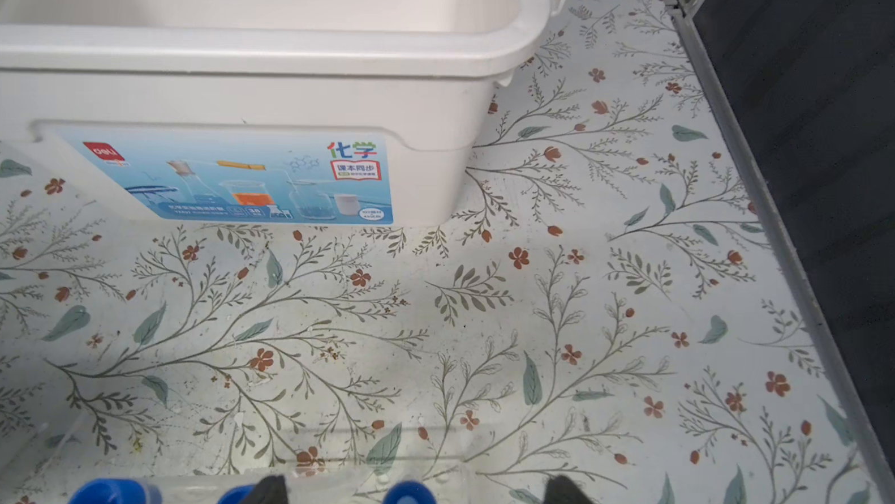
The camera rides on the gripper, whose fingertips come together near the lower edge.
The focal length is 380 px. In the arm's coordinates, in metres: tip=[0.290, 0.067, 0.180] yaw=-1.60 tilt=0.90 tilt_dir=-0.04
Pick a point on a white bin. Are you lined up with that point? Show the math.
White bin: pixel (188, 38)
Spot straight below the gripper: (412, 496)
Offset right in the picture ≈ -0.084 m
Offset up in the picture ≈ 0.148 m
Picture right, in the arm's axes = (cos(yaw), sin(yaw)) = (cos(-1.60), sin(-1.60)) = (-0.029, -1.000)
Picture up, in the arm's axes = (-sin(yaw), cos(yaw)) = (1.000, -0.029)
Move = offset right · picture right + offset up · picture up = -0.084 · (-0.029, -1.000) + 0.148 · (1.000, -0.029) = (0.150, 0.080) m
Target = tip + move = (0.290, 0.067) + (0.150, 0.080) = (0.440, 0.147) m
Distance to move = √(0.150² + 0.080²) = 0.170 m
Lined up (within 0.02 m)? 0.170 ≥ 0.02, so no
